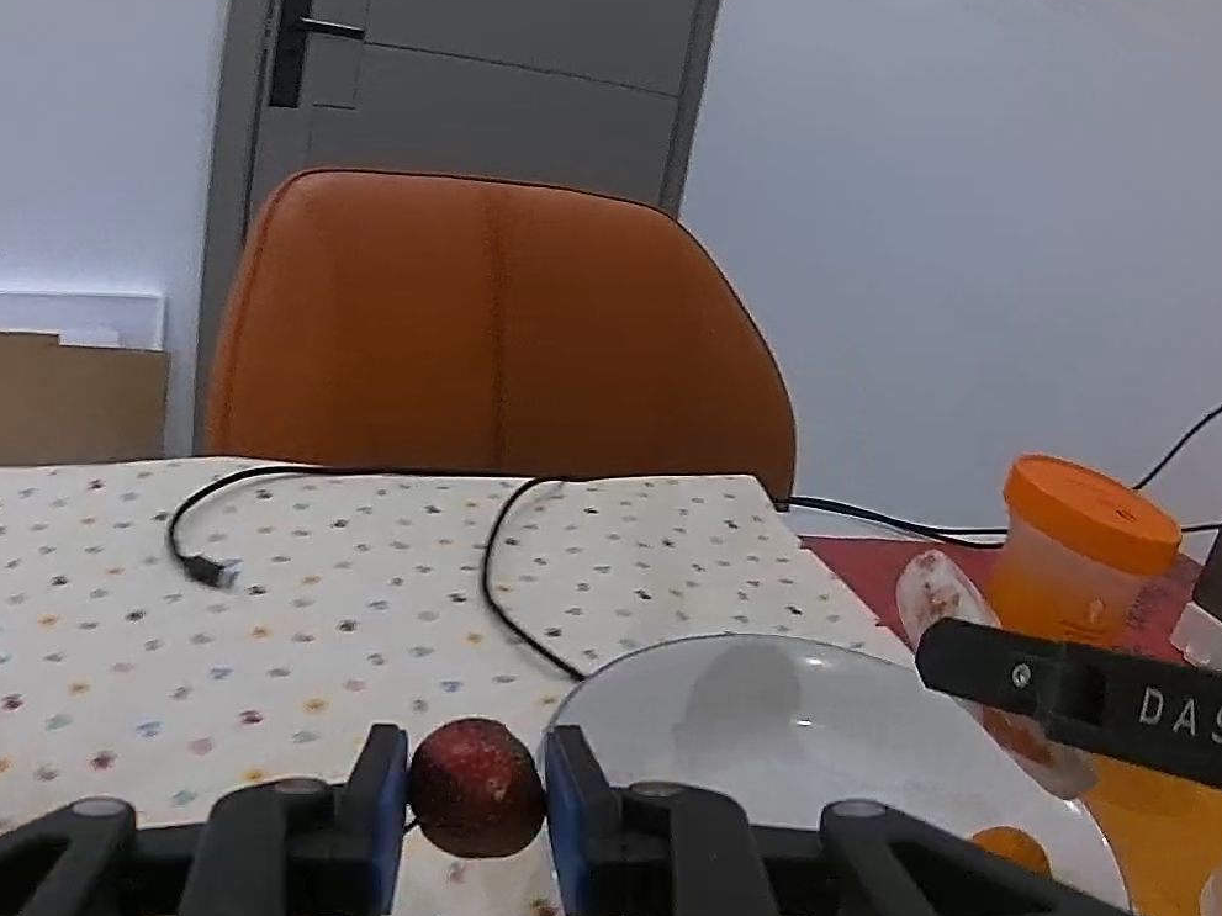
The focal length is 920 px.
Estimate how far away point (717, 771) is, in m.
0.315
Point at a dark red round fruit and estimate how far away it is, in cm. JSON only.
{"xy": [474, 777], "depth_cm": 13.2}
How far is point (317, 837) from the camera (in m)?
0.100
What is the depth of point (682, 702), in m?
0.322
